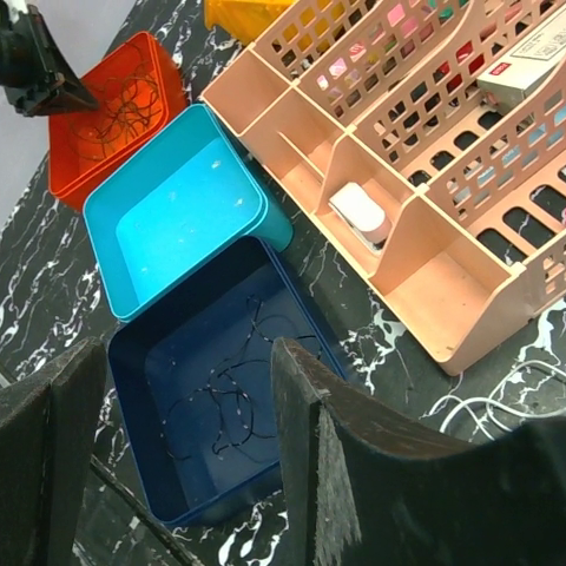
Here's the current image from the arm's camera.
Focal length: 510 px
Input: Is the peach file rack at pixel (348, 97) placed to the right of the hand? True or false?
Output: true
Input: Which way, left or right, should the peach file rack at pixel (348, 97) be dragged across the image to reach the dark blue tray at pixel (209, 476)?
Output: left
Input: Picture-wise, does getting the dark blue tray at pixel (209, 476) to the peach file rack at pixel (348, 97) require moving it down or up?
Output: up
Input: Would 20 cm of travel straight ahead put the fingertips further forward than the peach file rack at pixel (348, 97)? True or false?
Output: false
